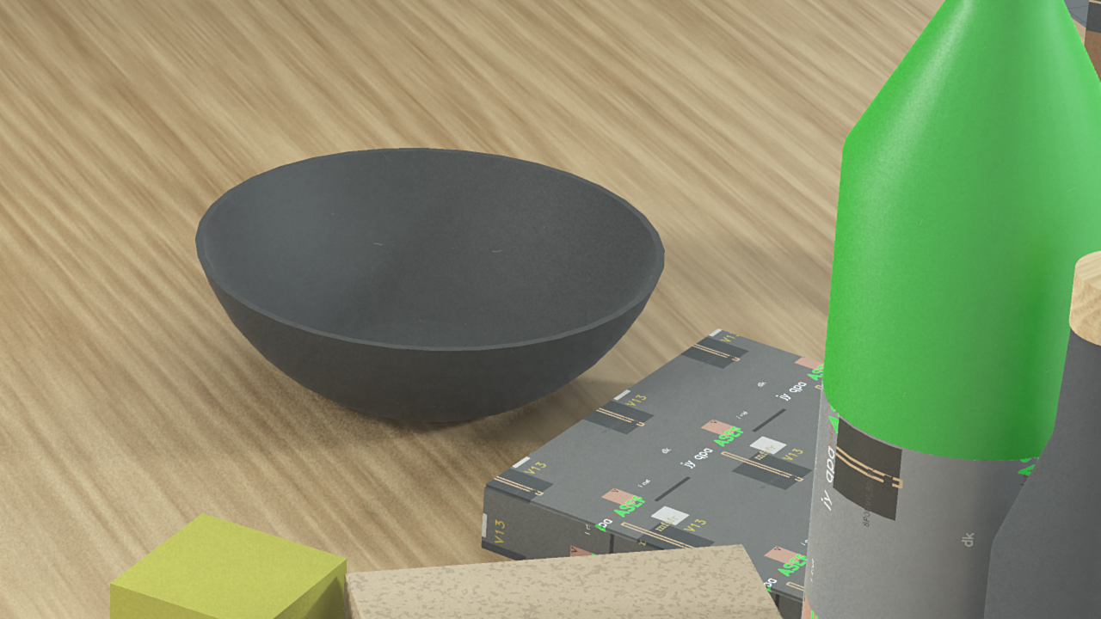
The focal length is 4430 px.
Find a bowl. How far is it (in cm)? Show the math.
Position in the image: (428, 277)
Opposite edges: (210, 284), (655, 284)
Size in pixels = 655 - 210 = 445 px
True size ≈ 16.4 cm
Depth = focal length · true size / size in pixels = 4430 · 16.4 / 445 = 163.3 cm
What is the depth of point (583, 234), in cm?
171.1
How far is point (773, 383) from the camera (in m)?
1.633
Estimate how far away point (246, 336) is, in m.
1.628
